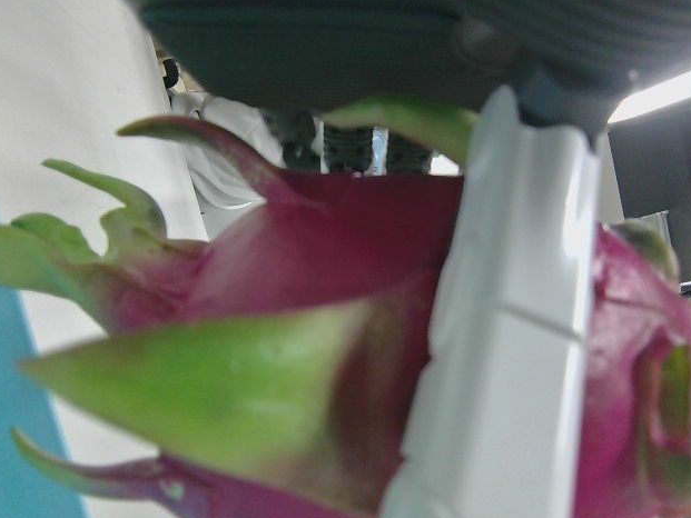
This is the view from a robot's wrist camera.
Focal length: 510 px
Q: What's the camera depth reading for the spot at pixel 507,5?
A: Approximately 6.3 cm.
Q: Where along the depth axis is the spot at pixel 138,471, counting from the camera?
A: Approximately 11.4 cm.
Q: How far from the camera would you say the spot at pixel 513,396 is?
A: Approximately 6.4 cm.
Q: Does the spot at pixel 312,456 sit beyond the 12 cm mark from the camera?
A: No.
